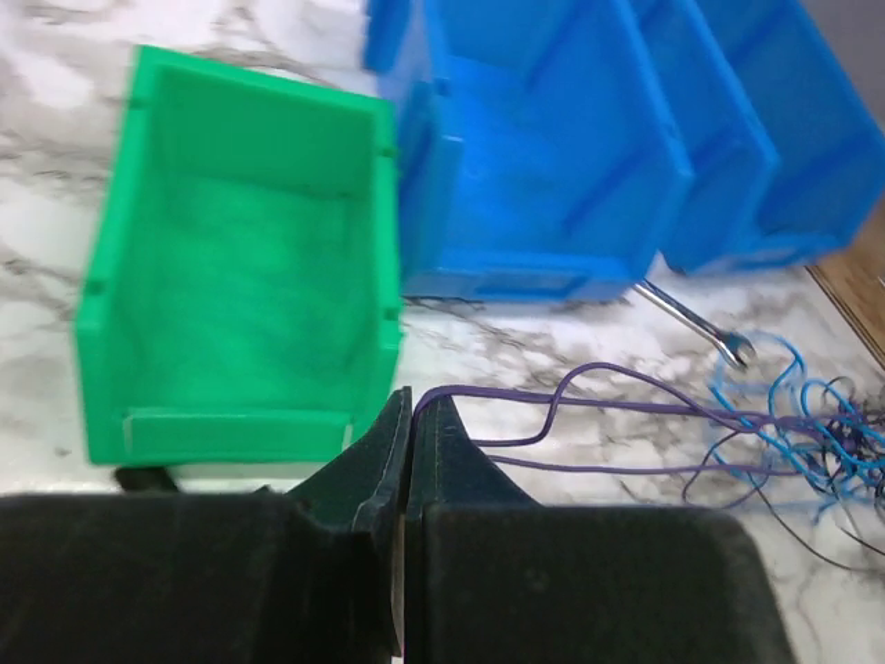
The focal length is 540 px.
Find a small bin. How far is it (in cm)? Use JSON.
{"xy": [238, 317], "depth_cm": 29.0}
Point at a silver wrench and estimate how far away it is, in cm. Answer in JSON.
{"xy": [733, 345], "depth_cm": 41.9}
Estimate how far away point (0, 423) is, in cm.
23.7
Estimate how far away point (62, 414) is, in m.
0.246
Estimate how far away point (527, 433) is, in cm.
32.8
